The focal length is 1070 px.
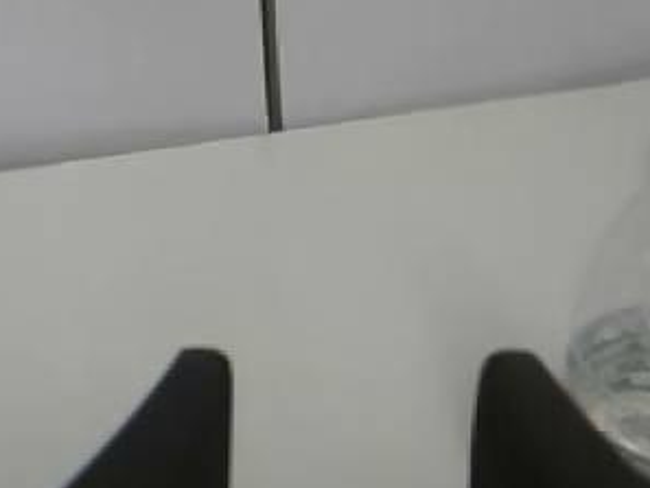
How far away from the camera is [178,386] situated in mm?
108

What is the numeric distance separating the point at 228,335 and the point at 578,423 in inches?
14.04

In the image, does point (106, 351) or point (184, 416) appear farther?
point (106, 351)

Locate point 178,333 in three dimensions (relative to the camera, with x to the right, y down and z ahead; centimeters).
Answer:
(-6.1, 3.7, 45.6)

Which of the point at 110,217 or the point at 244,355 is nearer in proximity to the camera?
the point at 244,355

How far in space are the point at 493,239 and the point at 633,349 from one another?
22.2 centimetres

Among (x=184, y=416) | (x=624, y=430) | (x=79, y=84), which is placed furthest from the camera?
(x=79, y=84)

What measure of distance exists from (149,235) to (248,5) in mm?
133

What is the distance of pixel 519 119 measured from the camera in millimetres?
595

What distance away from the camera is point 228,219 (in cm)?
52.5

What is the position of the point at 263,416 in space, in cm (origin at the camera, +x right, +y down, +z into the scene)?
(-2.3, 6.4, 41.4)

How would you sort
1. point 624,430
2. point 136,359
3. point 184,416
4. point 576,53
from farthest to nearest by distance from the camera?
point 576,53 > point 136,359 > point 624,430 > point 184,416

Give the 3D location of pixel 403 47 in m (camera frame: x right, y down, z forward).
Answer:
(0.044, -0.110, 0.591)

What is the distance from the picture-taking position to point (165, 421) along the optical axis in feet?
0.329

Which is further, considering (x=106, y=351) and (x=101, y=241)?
(x=101, y=241)

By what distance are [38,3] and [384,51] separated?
7.34 inches

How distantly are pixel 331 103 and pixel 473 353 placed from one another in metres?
0.210

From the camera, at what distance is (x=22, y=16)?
0.532 meters

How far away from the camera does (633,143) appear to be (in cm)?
57.1

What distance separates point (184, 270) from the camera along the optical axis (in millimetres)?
491

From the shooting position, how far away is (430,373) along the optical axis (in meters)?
0.431

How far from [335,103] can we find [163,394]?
0.505 meters

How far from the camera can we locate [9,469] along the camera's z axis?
39.8 cm
